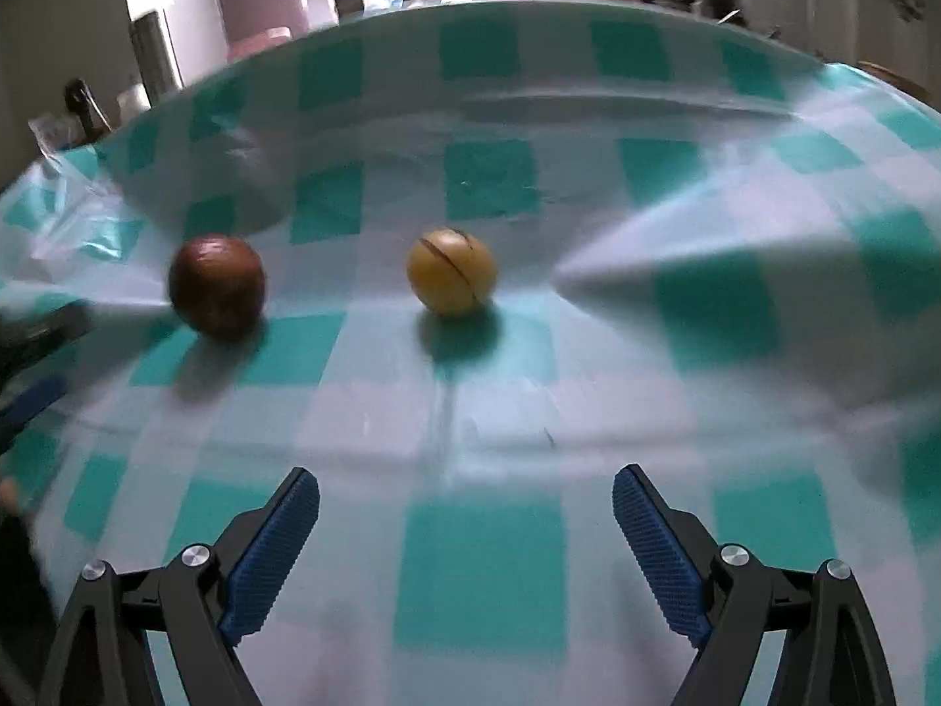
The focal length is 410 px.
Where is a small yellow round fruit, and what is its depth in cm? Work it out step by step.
Position in the image: (451, 270)
Opposite edges: (434, 231), (470, 313)
Size in pixels = √((470 - 434)² + (313 - 231)²) = 90 px
True size ≈ 4.3 cm
Depth = focal length · true size / size in pixels = 410 · 4.3 / 90 = 19.6 cm
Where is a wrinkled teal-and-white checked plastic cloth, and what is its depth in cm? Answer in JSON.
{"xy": [479, 560], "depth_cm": 12.3}
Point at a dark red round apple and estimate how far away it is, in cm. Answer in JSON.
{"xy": [217, 288], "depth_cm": 18.1}
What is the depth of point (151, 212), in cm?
25.9
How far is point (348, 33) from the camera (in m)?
0.220
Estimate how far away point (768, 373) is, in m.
0.150
